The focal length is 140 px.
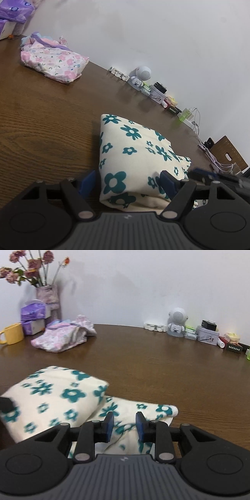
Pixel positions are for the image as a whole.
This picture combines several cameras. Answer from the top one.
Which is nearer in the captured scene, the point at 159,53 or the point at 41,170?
the point at 41,170

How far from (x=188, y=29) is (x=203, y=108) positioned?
0.68 m

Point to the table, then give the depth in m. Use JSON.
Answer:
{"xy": [32, 125], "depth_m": 0.158}

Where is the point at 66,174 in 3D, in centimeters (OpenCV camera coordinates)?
(-6.4, 5.2, 14.0)

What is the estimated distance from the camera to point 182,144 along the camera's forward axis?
51.7cm

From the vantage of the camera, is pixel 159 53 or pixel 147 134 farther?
pixel 159 53

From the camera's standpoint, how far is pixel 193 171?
223 millimetres

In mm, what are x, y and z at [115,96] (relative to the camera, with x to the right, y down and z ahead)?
(-29, -89, 441)

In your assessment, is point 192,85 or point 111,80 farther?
point 192,85

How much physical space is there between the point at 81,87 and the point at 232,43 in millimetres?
1126

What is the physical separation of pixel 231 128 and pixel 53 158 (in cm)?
165.0

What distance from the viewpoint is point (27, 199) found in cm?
5.8

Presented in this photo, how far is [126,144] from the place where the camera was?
0.535ft

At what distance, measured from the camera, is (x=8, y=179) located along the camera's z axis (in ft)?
0.30

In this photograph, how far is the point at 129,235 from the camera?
0.138 ft

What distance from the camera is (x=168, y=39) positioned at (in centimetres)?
65.9

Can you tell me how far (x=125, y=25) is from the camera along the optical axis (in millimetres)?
564

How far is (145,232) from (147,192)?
87mm
